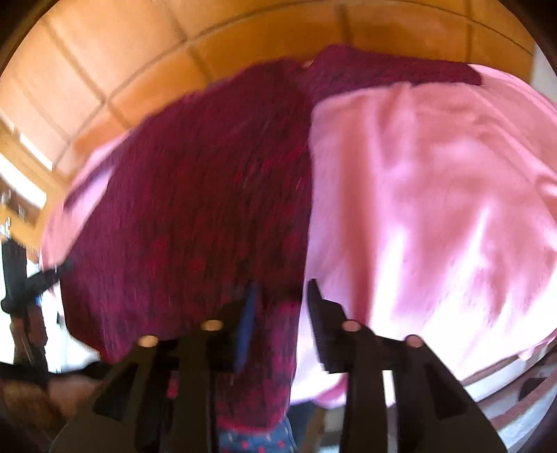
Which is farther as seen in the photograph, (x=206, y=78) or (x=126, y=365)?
(x=206, y=78)

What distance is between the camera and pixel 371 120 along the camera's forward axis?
180mm

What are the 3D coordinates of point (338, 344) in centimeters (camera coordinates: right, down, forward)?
(2.2, 4.1, 7.1)

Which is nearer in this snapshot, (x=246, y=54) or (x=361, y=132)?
(x=361, y=132)

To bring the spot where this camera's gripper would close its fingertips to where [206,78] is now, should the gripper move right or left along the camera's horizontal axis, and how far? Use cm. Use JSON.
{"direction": "left", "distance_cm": 20.6}

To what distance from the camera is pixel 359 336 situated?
0.068m

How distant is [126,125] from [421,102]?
2.888 ft

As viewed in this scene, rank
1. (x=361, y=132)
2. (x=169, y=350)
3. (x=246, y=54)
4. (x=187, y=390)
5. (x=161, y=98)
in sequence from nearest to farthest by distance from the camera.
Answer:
(x=187, y=390), (x=169, y=350), (x=361, y=132), (x=246, y=54), (x=161, y=98)

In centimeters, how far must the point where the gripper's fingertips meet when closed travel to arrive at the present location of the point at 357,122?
17.4

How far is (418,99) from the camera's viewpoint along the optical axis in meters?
0.184

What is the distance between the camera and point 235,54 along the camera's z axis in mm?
412

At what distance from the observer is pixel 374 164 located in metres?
0.154

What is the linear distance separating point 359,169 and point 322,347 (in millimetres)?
134

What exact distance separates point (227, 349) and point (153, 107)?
0.770 meters

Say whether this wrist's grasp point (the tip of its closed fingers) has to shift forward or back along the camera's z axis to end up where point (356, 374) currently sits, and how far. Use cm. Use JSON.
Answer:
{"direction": "back", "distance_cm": 7.9}

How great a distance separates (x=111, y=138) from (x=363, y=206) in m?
0.961

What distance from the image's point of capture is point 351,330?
0.234 feet

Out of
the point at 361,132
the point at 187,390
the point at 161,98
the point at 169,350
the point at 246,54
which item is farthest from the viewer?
the point at 161,98

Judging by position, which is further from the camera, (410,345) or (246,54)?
(246,54)

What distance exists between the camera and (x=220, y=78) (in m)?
0.480

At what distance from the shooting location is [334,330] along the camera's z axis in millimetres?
74

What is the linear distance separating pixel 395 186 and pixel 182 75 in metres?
0.636

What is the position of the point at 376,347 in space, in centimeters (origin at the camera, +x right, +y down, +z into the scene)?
(3.3, 3.9, 6.0)

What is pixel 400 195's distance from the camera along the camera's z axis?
0.466 ft

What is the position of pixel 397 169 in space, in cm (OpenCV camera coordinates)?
(9.7, -5.2, 15.0)

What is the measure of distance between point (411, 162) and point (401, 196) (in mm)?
40

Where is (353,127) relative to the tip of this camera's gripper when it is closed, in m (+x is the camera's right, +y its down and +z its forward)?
(0.071, -0.139, 0.052)
